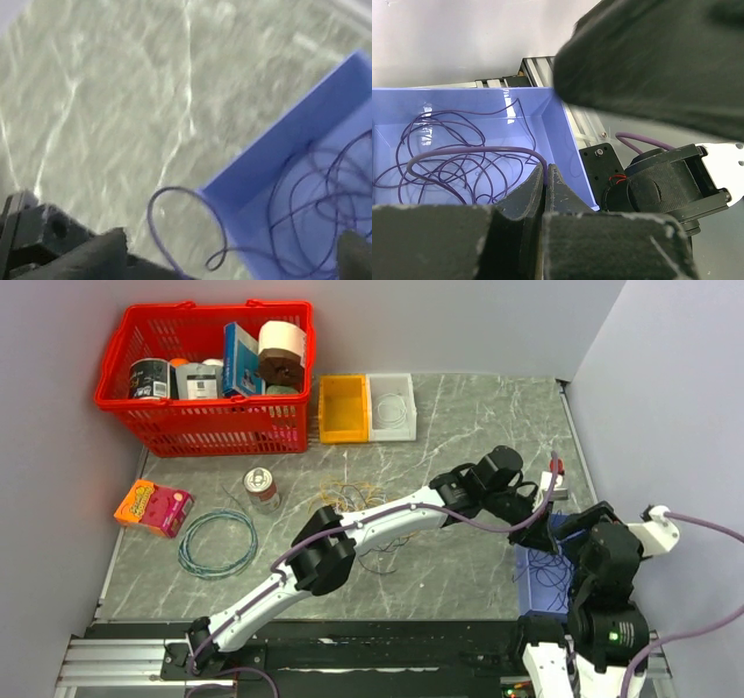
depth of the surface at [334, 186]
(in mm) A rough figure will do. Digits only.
381
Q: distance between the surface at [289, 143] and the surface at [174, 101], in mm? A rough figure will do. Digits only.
169
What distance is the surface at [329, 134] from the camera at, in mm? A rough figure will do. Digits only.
398
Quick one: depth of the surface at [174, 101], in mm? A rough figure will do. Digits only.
514
